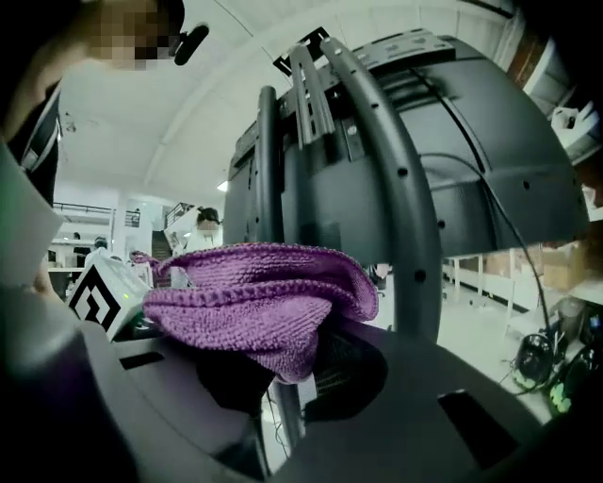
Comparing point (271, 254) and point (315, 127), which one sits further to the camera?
point (315, 127)

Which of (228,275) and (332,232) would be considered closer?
(228,275)

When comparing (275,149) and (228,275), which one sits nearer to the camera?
(228,275)

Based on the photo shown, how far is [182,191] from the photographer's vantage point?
2.62 m

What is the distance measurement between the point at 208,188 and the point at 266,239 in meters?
3.51

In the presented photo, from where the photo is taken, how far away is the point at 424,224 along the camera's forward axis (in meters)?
0.10

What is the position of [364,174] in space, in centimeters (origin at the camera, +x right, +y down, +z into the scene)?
(10.6, -11.1, 20.7)

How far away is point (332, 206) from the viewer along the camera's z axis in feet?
0.80

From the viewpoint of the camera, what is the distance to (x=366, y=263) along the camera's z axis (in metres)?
0.19

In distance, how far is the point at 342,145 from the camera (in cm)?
23.5

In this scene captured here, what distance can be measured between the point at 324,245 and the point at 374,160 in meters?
0.17

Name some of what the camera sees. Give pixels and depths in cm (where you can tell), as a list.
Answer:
- screen (471, 141)
- purple cloth (253, 303)
- TV stand (415, 218): 10.6 cm

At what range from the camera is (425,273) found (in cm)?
10.0

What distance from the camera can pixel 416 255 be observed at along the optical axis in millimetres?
104

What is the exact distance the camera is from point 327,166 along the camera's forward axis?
25.6 centimetres

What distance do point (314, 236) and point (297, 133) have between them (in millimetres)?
278

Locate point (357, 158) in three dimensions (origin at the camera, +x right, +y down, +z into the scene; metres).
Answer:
(0.102, -0.148, 0.215)

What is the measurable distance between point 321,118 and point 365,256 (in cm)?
25.6
